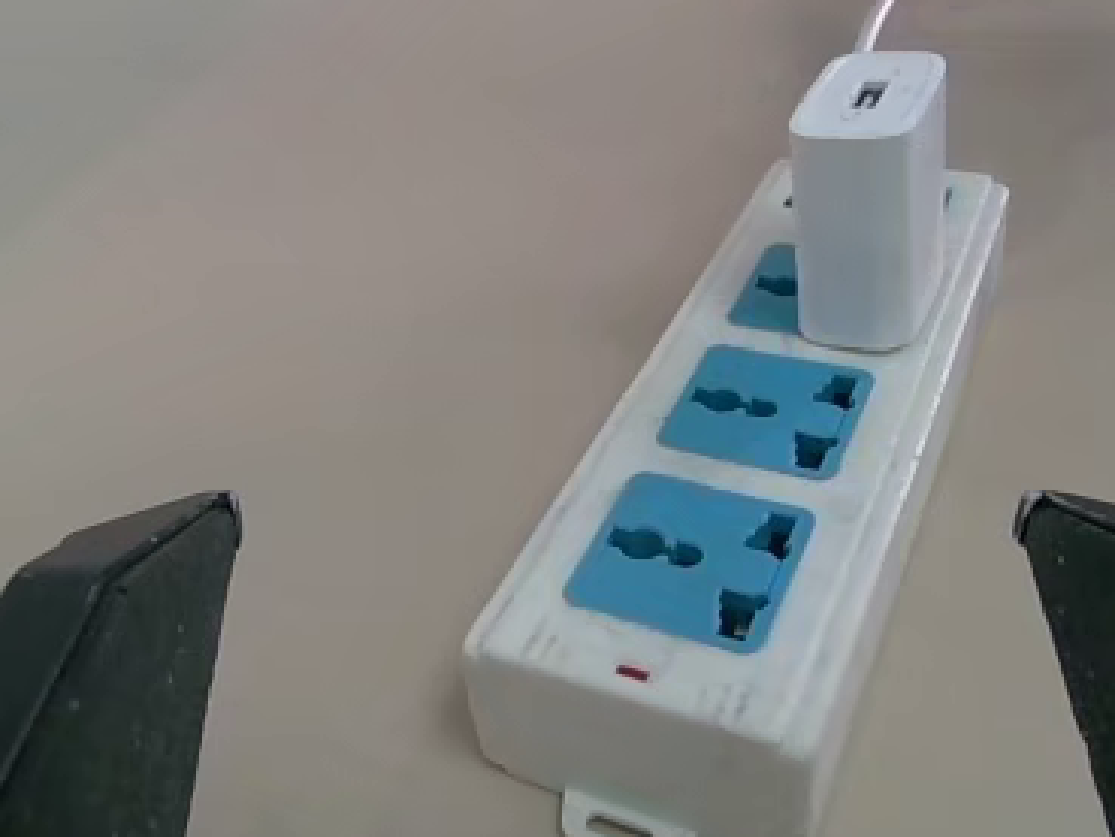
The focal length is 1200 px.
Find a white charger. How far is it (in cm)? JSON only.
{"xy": [865, 131], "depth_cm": 21.6}
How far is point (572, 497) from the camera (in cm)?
22.0
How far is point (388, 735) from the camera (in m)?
0.23
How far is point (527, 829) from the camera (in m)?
0.21
